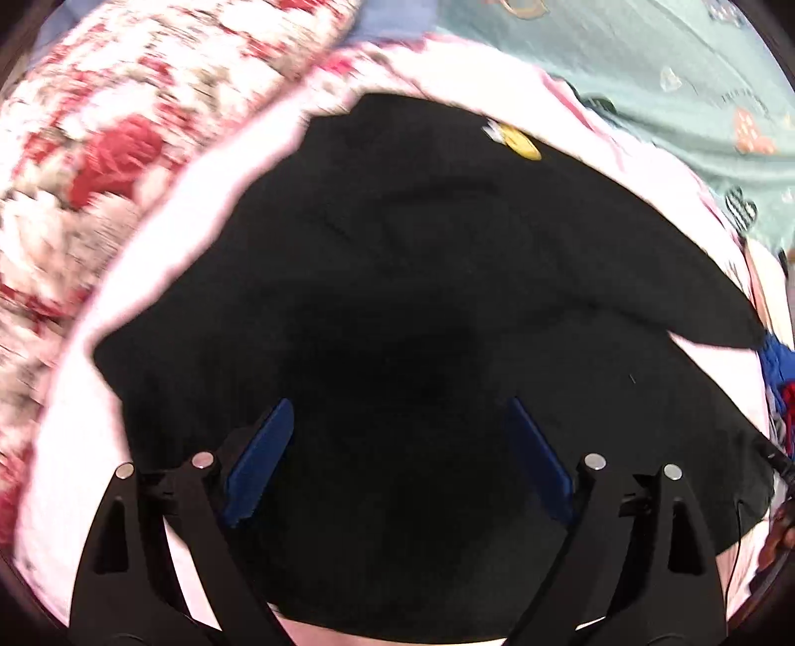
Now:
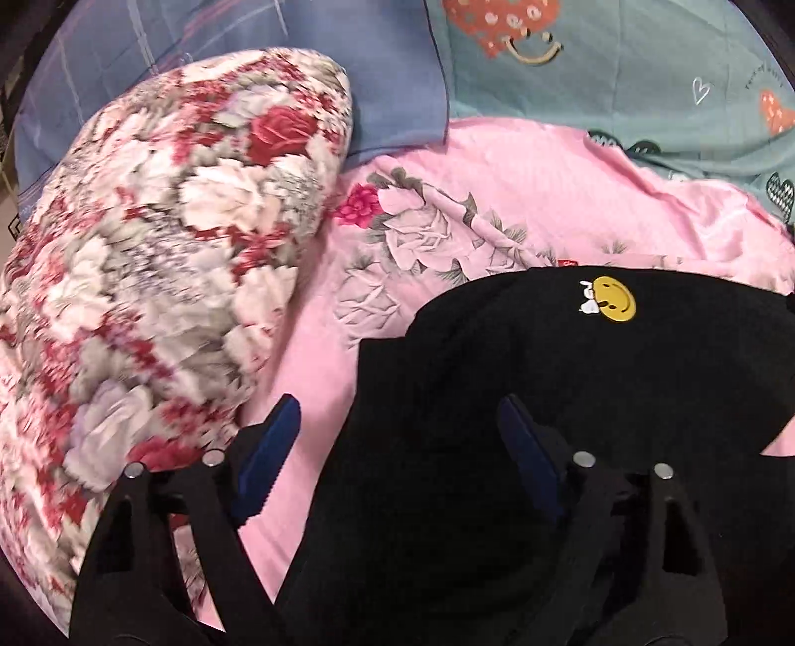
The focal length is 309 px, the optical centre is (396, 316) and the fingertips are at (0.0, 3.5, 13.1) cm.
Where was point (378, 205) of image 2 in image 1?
[354, 68]
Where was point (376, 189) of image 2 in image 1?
[355, 60]
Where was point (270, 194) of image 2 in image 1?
[281, 25]
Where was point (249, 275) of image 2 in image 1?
[248, 60]
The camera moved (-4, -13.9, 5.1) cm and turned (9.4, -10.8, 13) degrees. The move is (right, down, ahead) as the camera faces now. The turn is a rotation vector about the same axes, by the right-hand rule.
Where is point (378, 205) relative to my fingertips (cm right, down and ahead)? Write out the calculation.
Match in image 1: (354, 68)
Lens distortion: too large to triangulate
Depth ≈ 30.2 cm
Right of the camera ≈ -1.8 cm
Down from the camera ≈ -11.4 cm
From the fingertips = (right, down, depth) − fingertips = (-1.8, -11.4, 30.2) − (0.0, 3.5, 13.1) = (-1.8, -14.9, 17.1) cm
Is that point where the fingertips would close? no
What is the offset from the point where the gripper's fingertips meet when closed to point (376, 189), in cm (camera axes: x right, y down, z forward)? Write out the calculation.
Match in image 1: (355, 60)
Lens distortion: too large to triangulate
Depth ≈ 31.9 cm
Right of the camera ≈ -2.2 cm
Down from the camera ≈ -14.0 cm
From the fingertips = (right, down, depth) − fingertips = (-2.2, -14.0, 31.9) − (0.0, 3.5, 13.1) = (-2.2, -17.5, 18.8) cm
Is that point where the fingertips would close? no
